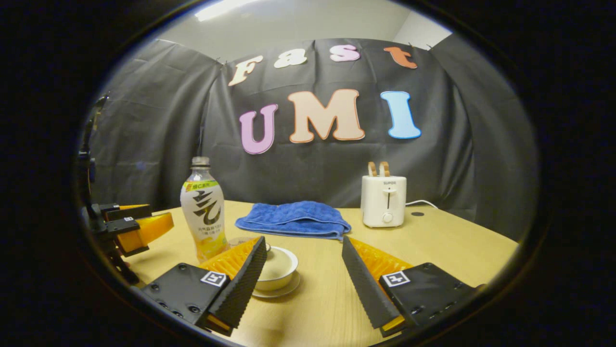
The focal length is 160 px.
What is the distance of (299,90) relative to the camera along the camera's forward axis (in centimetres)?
76.9

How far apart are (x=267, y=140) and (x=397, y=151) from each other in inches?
26.78

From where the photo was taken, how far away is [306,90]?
756mm

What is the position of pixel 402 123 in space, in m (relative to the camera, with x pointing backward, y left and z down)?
(-0.592, -0.445, -0.290)

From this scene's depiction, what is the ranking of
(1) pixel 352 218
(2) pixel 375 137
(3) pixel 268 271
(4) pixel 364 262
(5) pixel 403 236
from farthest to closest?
(2) pixel 375 137 > (1) pixel 352 218 > (5) pixel 403 236 > (3) pixel 268 271 > (4) pixel 364 262

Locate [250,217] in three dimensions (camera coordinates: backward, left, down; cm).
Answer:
(-44.8, 18.7, 14.6)

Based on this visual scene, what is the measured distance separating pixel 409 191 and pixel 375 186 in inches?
13.52

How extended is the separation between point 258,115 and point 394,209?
2.957 feet

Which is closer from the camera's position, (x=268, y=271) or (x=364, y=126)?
(x=268, y=271)

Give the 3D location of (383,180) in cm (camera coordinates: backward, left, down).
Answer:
(-38.6, -20.4, 0.9)

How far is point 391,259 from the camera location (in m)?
0.088

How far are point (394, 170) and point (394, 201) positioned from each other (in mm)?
309

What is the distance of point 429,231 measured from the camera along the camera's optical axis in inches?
12.35

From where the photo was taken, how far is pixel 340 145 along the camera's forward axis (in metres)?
0.714

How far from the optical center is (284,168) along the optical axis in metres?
0.805

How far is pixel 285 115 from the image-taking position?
79.3 centimetres

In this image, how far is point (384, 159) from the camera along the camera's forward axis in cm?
64.5

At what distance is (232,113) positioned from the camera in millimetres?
900

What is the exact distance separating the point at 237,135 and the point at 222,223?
0.860 metres

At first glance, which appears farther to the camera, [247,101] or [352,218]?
[247,101]

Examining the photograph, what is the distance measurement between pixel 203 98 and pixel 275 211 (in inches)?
50.58

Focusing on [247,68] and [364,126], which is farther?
[247,68]

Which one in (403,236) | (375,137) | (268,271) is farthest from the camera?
(375,137)
